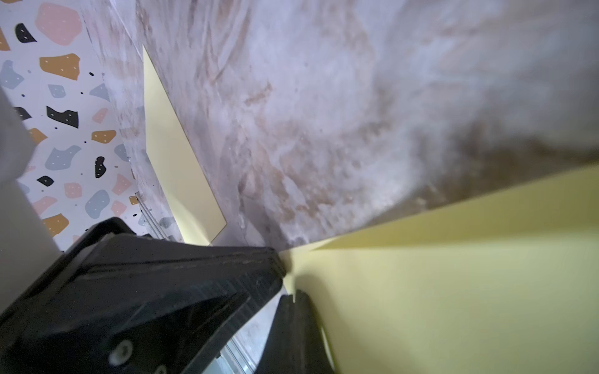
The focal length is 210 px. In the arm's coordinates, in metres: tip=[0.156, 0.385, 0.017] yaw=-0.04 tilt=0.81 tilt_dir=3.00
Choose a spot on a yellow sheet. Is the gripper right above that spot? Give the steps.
Yellow sheet: pixel (188, 192)
Spot straight below the gripper: (302, 300)
Offset right in the image ≈ -0.136 m
Offset up in the image ≈ 0.009 m
Image right, in the arm's axes = (cos(yaw), sin(yaw)) = (cos(-0.04), sin(-0.04)) = (0.999, -0.040)
Image up, in the arm's axes = (-sin(yaw), cos(yaw)) = (0.040, 0.999)
Move = offset right * image right + offset up * image up = -0.136 * (0.999, -0.040) + 0.009 * (0.040, 0.999) = (-0.136, 0.014) m
Goal = tip + move = (0.156, 0.385) + (-0.136, 0.014) = (0.020, 0.399) m
Distance to move = sqrt((-0.136)^2 + 0.014^2) = 0.137 m
Lined up (within 0.02 m)? 0.137 >= 0.02, so no
